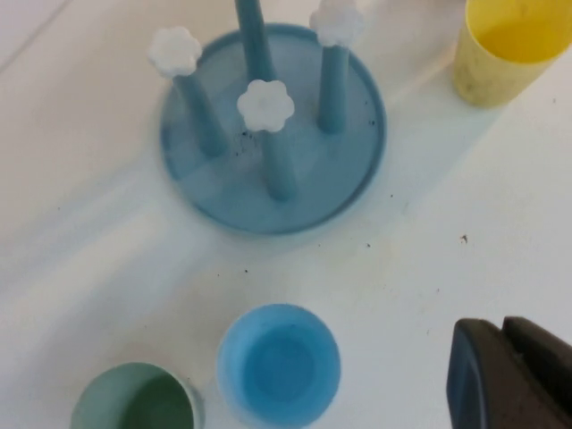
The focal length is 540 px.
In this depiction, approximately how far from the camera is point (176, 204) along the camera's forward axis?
1.603 feet

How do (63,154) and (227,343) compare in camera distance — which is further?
(63,154)

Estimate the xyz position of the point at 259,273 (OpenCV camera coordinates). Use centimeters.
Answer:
(-2.0, 4.5, 46.6)

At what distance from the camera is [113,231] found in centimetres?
48.4

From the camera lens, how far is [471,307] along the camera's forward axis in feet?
1.42

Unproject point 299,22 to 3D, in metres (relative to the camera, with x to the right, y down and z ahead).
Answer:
(0.017, -0.199, 0.543)

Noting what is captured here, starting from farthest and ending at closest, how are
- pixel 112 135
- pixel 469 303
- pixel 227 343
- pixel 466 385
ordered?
pixel 112 135
pixel 469 303
pixel 227 343
pixel 466 385

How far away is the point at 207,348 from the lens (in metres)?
0.45

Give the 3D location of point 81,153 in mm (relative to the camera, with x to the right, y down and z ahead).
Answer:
(-187, -64, 507)

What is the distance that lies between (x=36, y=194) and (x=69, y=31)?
0.571ft

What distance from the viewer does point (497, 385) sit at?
8.3cm

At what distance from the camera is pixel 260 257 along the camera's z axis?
470 mm

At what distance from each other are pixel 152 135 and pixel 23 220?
5.44 inches

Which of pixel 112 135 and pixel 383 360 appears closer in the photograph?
pixel 383 360

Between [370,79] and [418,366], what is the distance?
0.25 metres

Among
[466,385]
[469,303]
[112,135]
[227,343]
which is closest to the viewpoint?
[466,385]

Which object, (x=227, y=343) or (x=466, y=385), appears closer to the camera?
(x=466, y=385)

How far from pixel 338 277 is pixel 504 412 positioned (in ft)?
1.24

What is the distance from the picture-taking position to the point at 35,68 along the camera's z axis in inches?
21.09

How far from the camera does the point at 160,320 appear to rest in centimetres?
45.9

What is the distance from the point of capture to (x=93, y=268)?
475 millimetres

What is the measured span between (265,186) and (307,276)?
0.09 meters

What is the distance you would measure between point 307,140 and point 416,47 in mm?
139
